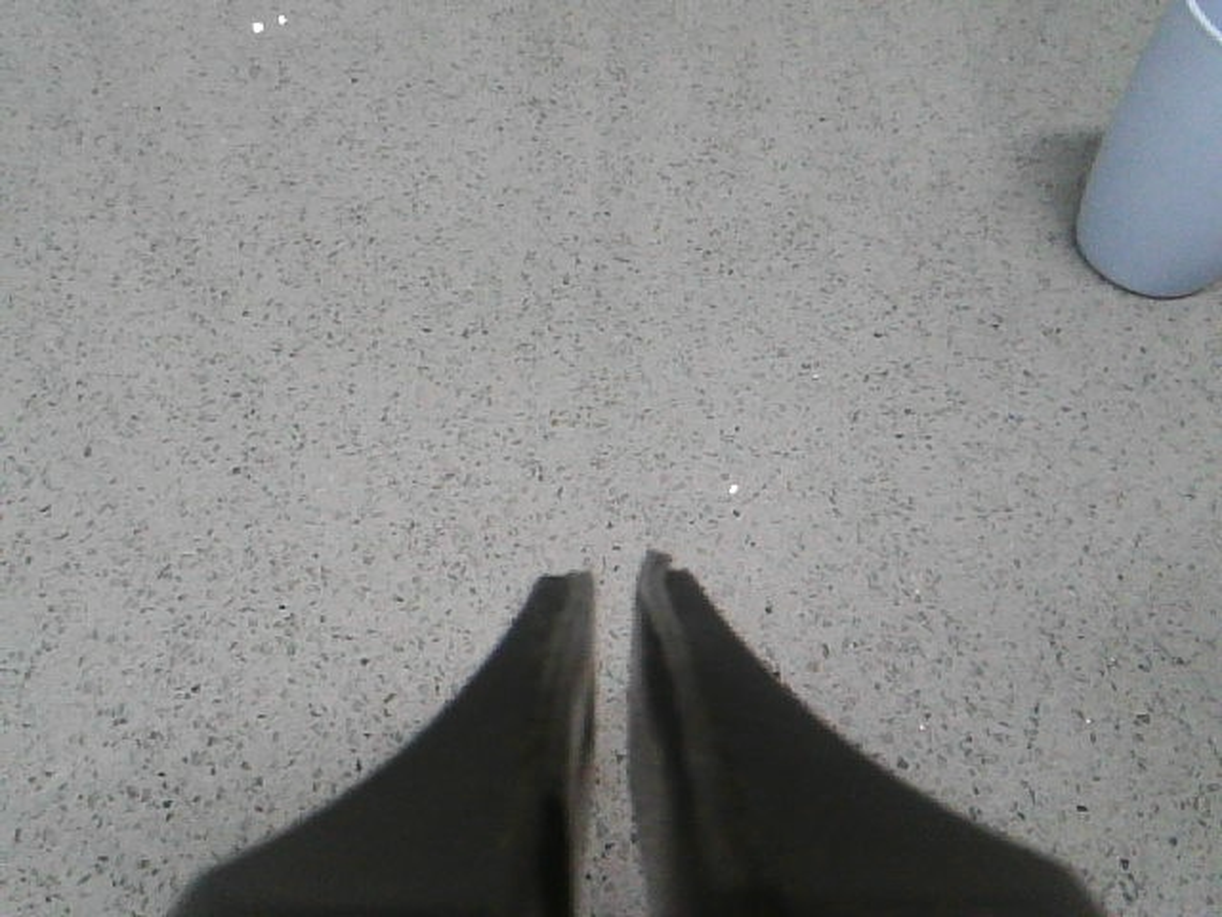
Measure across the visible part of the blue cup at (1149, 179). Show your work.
True size ≈ 9.2 cm
Edge pixels: (1149, 42), (1149, 295)
Size in pixels = 295 - 42 = 253 px
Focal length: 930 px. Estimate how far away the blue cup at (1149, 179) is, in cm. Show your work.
Distance = focal length * true size / size in pixels = 930 * 9.2 / 253 = 33.8 cm
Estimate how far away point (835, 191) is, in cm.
38.5
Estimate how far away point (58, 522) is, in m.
0.29
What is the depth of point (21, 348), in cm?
32.6
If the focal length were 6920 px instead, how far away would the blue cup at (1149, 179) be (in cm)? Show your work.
Distance = focal length * true size / size in pixels = 6920 * 9.2 / 253 = 251.6 cm
